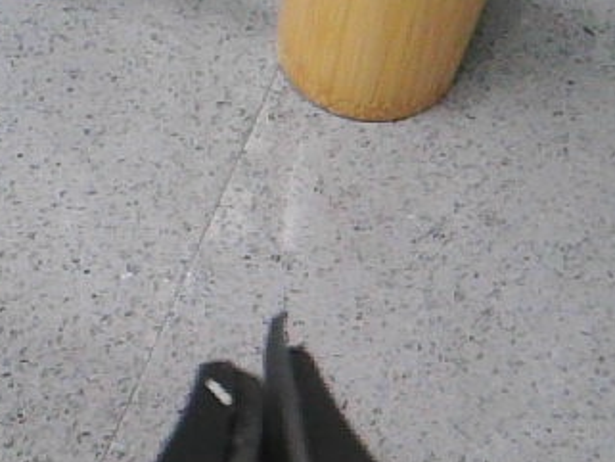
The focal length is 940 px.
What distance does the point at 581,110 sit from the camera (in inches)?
16.12

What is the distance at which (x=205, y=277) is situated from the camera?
0.351 meters

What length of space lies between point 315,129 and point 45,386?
149 millimetres

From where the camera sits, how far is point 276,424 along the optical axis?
0.096 meters

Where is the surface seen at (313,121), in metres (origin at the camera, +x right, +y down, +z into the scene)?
(0.002, -0.046, 0.392)

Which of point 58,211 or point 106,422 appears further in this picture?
point 58,211

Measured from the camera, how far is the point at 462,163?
38.9 centimetres

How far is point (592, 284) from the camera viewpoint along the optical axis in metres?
0.366

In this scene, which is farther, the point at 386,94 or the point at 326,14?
the point at 386,94

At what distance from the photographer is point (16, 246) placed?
0.348m

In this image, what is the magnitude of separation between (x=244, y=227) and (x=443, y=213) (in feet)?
0.258

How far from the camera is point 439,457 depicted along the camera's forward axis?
12.87 inches

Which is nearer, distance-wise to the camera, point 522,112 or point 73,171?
point 73,171

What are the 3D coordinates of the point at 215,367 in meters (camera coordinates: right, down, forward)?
(-0.010, 0.015, 0.108)

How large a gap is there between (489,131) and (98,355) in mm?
185

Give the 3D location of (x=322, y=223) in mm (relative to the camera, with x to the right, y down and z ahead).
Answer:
(6, -3, 368)

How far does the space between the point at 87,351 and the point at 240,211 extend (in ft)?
0.262

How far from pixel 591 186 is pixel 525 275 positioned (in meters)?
0.052

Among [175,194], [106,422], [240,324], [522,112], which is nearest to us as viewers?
[106,422]

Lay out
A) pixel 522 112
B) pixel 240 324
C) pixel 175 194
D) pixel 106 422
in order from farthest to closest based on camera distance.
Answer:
pixel 522 112, pixel 175 194, pixel 240 324, pixel 106 422

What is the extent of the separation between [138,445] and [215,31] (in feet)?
0.612

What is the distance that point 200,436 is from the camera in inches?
3.68

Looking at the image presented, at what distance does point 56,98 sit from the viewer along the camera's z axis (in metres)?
0.385
